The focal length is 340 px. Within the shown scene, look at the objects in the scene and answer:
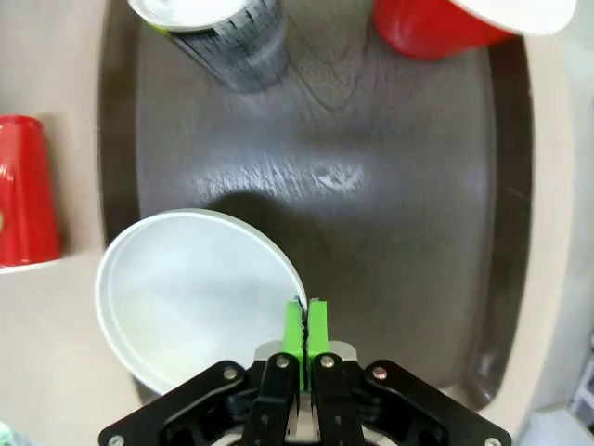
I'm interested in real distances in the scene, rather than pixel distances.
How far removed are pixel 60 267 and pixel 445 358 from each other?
1.044 ft

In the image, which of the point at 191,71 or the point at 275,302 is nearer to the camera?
the point at 275,302

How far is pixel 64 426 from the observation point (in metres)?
0.268

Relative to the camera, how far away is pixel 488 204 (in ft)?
0.686

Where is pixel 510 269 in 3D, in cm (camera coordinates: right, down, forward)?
(15.0, 2.8, 20.4)

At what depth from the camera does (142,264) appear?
0.167 m

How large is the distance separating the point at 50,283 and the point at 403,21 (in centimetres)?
31.9

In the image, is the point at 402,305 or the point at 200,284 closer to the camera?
the point at 200,284

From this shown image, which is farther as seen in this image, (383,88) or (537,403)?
(537,403)

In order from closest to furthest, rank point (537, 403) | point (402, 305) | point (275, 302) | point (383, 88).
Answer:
1. point (275, 302)
2. point (383, 88)
3. point (402, 305)
4. point (537, 403)

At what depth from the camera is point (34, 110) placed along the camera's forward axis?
0.203 meters

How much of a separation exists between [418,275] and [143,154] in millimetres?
204

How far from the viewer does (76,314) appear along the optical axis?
235 mm

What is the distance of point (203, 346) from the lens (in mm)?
186

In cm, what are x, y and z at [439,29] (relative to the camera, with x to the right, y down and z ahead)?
(6.7, -9.4, 12.9)

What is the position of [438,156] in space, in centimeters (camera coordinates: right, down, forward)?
(9.2, -4.8, 20.3)

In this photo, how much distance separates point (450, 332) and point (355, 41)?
0.707 ft

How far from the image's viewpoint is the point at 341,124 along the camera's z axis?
200 millimetres

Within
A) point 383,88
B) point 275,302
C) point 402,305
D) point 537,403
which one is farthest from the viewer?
point 537,403

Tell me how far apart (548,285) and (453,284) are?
100 mm

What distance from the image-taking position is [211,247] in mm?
168

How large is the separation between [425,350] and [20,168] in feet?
1.066

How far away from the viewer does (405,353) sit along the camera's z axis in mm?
232
